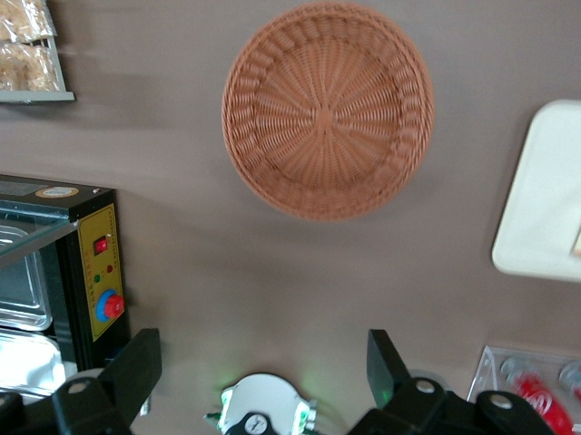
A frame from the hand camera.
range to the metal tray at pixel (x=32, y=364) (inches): 25
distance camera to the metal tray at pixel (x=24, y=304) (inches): 24
